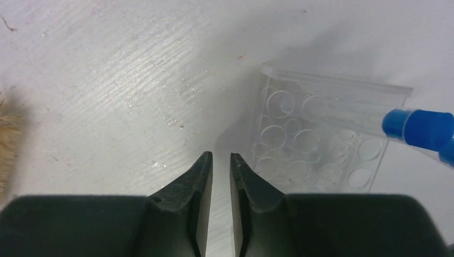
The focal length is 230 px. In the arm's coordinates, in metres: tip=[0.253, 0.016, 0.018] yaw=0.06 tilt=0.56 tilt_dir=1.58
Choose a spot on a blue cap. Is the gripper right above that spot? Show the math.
Blue cap: at (423, 128)
Spot straight below the gripper: (220, 147)
Offset right in the picture ≈ 0.070 m
Offset up in the picture ≈ 0.040 m
Picture right, in the arm's axes = (cos(yaw), sin(yaw)) = (cos(0.06), sin(0.06)) = (0.998, 0.060)
Picture up, in the arm's axes = (-sin(yaw), cos(yaw)) = (-0.060, 0.998)
Move = offset right × picture right + offset up × picture up = 0.070 × (0.998, 0.060) + 0.040 × (-0.060, 0.998) = (0.067, 0.044) m
Target = tip + move = (0.253, 0.016) + (0.067, 0.044) = (0.320, 0.060) m
Distance to move = √(0.067² + 0.044²) = 0.080 m
Lined up (within 0.02 m)? 0.080 ≥ 0.02, so no
